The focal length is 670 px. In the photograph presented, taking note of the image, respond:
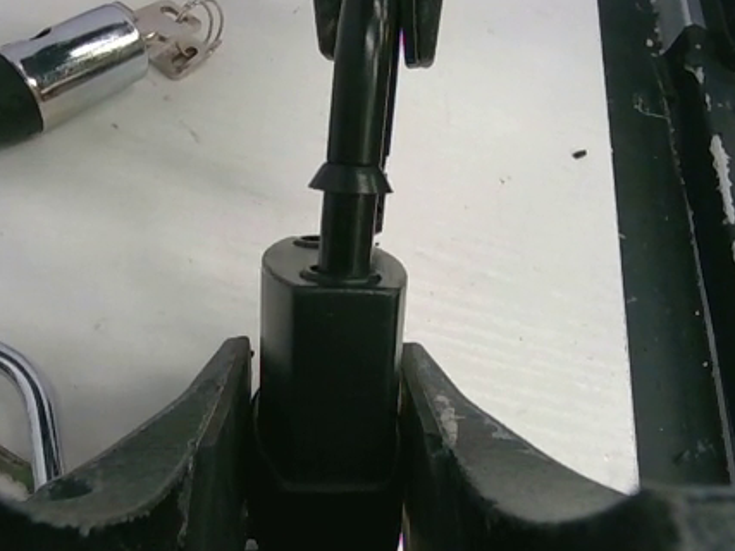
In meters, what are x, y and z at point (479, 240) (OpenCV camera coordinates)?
(0.036, -0.012, 0.220)

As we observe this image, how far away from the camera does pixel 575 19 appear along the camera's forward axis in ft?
1.00

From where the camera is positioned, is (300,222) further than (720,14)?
No

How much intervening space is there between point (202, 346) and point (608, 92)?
232 millimetres

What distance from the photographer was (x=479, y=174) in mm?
236

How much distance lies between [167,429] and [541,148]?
196 millimetres

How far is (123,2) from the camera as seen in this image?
0.774 feet

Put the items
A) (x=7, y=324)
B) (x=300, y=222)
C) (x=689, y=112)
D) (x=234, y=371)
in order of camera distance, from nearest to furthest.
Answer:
(x=234, y=371) < (x=7, y=324) < (x=300, y=222) < (x=689, y=112)

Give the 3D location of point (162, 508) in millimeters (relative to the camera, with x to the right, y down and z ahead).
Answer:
(-21, 24, 68)

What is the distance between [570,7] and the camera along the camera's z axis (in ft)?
1.02

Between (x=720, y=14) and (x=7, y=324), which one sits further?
(x=720, y=14)

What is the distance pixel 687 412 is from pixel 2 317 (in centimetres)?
21.1

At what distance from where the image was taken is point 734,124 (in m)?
0.29

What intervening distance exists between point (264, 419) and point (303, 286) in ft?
0.08

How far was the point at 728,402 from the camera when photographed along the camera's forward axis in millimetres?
229

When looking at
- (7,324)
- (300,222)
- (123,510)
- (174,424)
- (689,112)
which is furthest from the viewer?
(689,112)

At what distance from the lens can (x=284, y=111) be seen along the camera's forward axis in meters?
0.23

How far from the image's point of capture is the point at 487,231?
22.3 centimetres

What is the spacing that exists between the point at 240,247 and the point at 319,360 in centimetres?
9.7

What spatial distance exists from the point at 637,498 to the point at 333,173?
0.07 metres

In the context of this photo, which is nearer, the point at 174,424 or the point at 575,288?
the point at 174,424

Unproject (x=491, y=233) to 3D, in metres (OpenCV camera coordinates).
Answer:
(0.040, -0.014, 0.223)

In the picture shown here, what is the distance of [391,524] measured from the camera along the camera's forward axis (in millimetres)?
108
